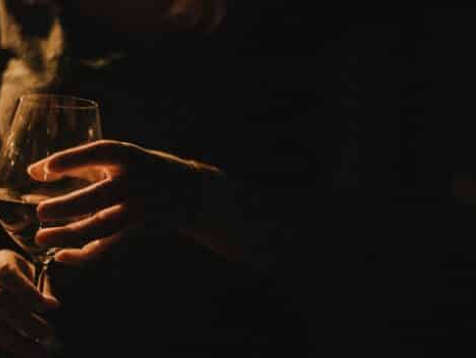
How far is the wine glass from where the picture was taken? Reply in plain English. It's about 25.3 in away.
